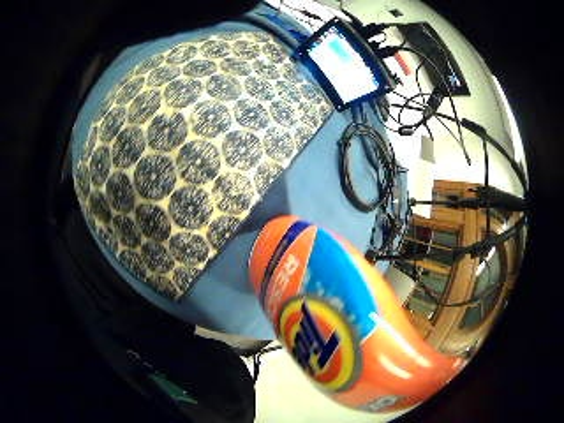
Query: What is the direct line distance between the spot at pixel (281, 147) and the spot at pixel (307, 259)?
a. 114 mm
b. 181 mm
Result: a
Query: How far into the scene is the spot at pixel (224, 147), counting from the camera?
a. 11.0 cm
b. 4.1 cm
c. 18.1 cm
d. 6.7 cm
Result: a
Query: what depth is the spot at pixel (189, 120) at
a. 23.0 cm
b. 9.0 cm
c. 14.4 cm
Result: b
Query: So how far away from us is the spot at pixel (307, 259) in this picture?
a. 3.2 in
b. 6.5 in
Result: a
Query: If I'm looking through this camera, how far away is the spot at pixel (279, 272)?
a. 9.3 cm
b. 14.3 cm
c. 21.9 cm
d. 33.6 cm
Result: a
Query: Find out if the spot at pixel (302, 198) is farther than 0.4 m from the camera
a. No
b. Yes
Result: a
